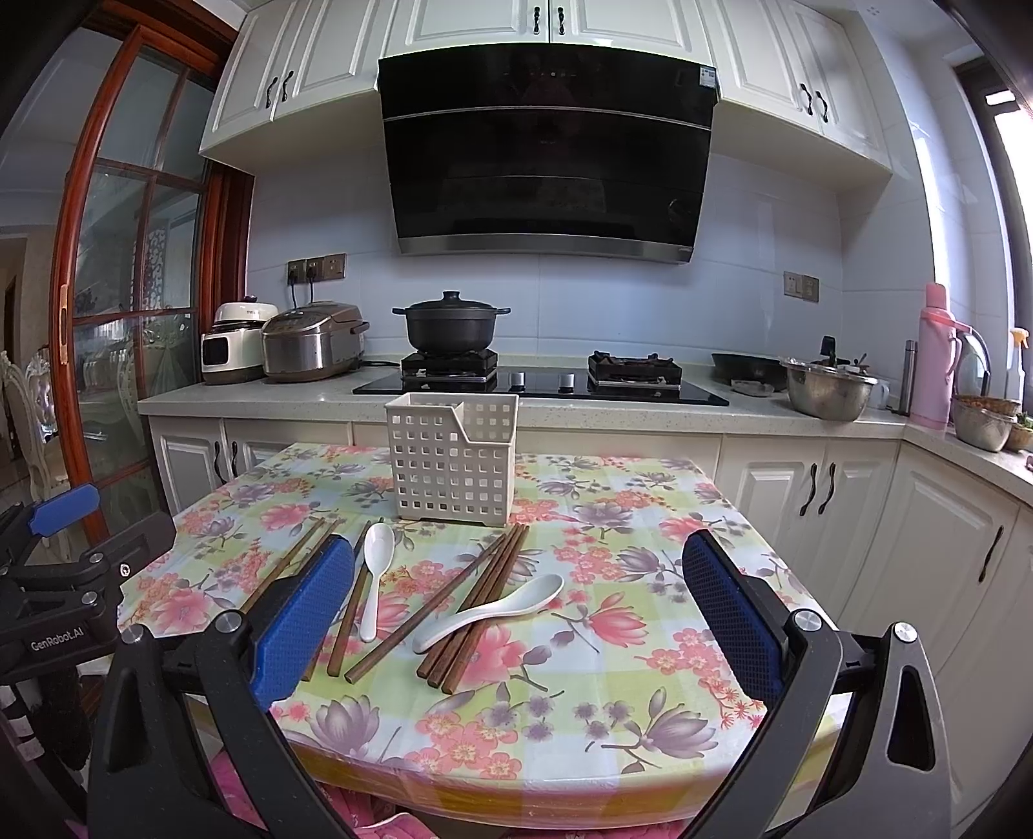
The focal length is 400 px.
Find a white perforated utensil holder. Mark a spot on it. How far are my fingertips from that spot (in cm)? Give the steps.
Where the fingertips would meet: pixel (522, 536), depth ≈ 12.9 cm
White perforated utensil holder: pixel (454, 449), depth ≈ 45.4 cm
Ahead = object depth − fingertip depth = 45.4 − 12.9 = 32.5 cm
Right of the fingertips ≈ -7.6 cm
Down from the fingertips ≈ -1.1 cm
Total distance = √(ahead² + right² + down²) = √(32.5² + (-7.6)² + (-1.1)²) = 33.4 cm
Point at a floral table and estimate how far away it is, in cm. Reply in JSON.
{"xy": [614, 517], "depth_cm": 50.2}
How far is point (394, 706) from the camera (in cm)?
21.7
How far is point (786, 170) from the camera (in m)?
1.013
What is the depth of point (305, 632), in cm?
7.4
